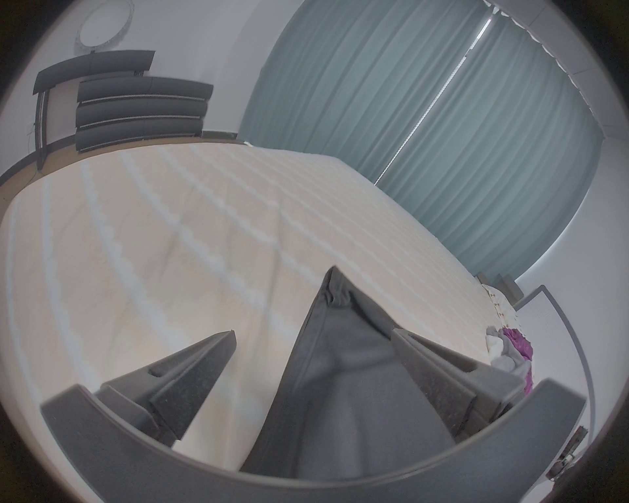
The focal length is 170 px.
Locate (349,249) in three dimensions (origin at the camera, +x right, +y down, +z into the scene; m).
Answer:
(0.064, -0.004, 0.304)

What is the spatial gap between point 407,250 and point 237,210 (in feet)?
1.52

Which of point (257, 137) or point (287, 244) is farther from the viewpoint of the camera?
point (257, 137)

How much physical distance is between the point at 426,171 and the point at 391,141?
1.183 ft

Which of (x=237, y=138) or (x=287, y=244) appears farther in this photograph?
(x=237, y=138)

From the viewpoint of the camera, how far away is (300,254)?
23.4 cm

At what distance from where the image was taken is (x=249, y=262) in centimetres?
18.4

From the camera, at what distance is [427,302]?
1.061ft

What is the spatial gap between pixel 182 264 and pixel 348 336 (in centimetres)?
18.6

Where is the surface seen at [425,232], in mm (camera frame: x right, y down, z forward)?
(648, -110, 880)

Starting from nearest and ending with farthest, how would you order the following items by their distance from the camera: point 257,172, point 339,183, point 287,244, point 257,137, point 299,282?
point 299,282 → point 287,244 → point 257,172 → point 339,183 → point 257,137

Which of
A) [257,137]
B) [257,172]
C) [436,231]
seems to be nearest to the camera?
[257,172]

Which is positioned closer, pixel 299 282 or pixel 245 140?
pixel 299 282

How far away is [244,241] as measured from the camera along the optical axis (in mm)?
200

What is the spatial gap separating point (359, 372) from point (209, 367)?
139mm

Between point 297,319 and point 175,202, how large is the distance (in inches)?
8.42

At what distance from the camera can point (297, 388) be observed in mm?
113

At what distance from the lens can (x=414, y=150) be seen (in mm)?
1074

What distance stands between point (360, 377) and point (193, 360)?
15.0 cm

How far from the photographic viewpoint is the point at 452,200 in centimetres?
109.1

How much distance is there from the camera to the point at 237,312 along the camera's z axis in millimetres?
140

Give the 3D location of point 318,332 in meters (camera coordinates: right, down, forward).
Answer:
(0.004, 0.079, 0.158)

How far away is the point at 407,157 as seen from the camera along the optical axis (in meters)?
1.12
